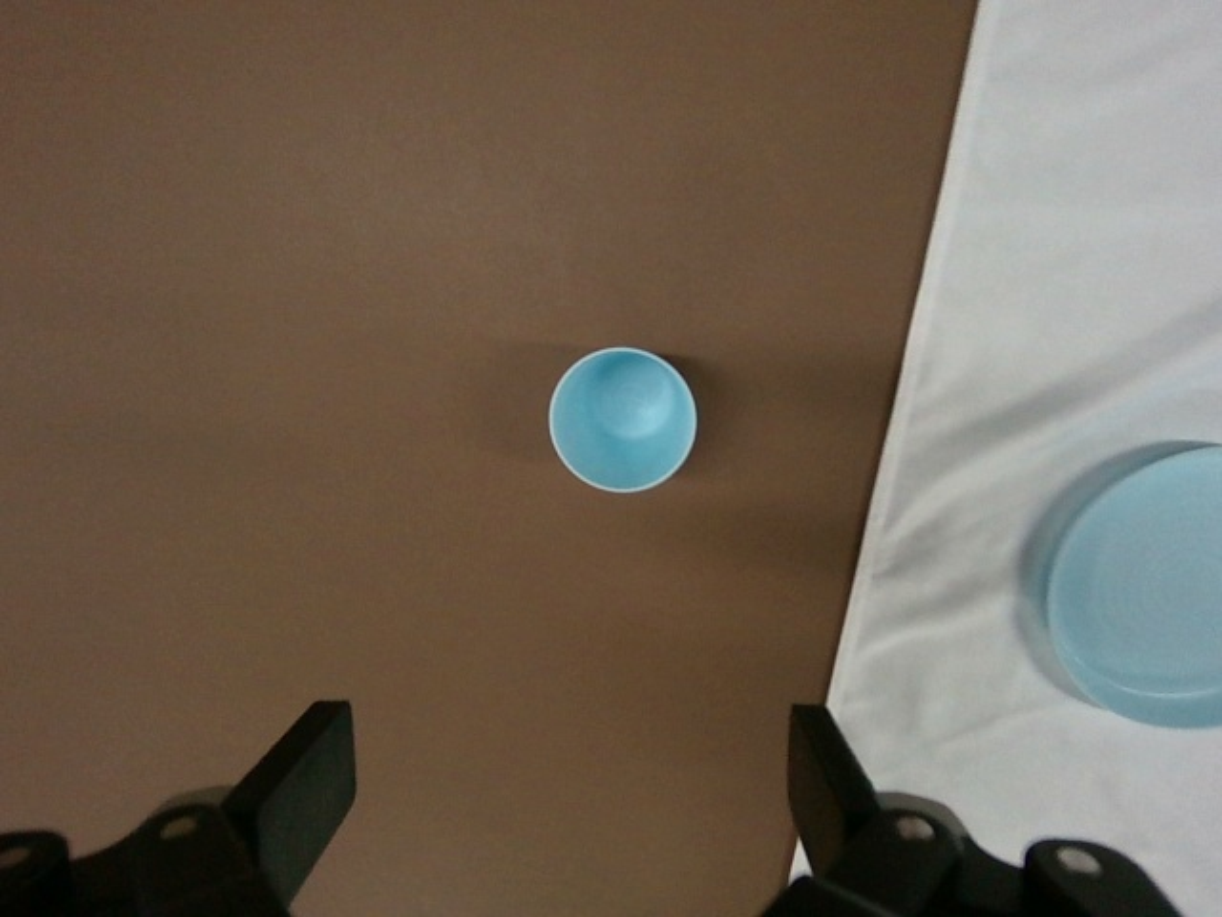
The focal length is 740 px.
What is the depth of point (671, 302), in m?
0.448
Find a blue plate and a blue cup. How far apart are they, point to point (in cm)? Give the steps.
Blue plate: pixel (1135, 577), depth ≈ 46.2 cm
Blue cup: pixel (621, 419), depth ≈ 46.3 cm
Offset in the image plane ≈ 33.9 cm
Depth offset = 46.3 - 46.2 = 0.1 cm
Total distance = √(offset in the image plane² + depth offset²) = √(33.9² + 0.1²) = 33.9 cm
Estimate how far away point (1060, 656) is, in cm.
46.6
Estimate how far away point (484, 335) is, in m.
0.461
